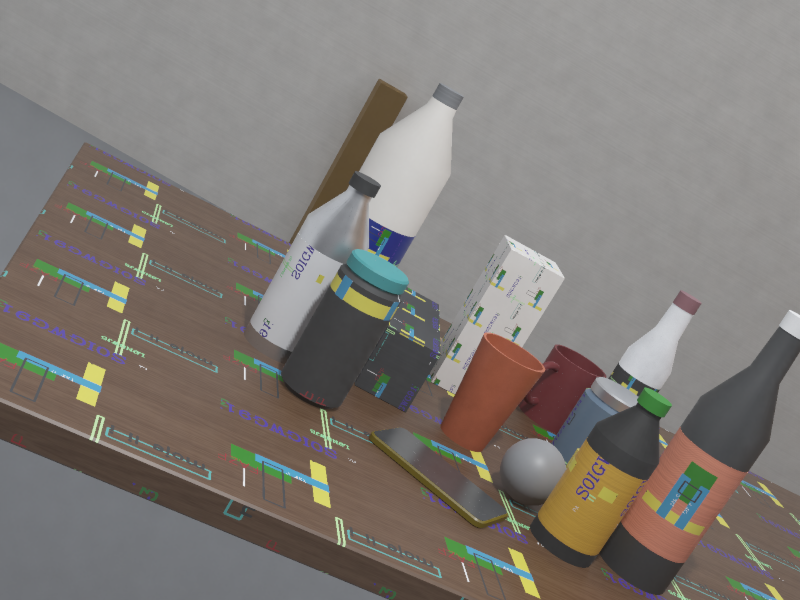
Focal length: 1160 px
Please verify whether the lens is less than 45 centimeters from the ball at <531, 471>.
nope
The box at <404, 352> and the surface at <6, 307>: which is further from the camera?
box at <404, 352>
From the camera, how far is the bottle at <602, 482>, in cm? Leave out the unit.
106.6
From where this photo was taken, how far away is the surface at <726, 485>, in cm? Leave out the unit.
109.6
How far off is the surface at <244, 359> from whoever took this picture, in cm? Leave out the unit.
112.1
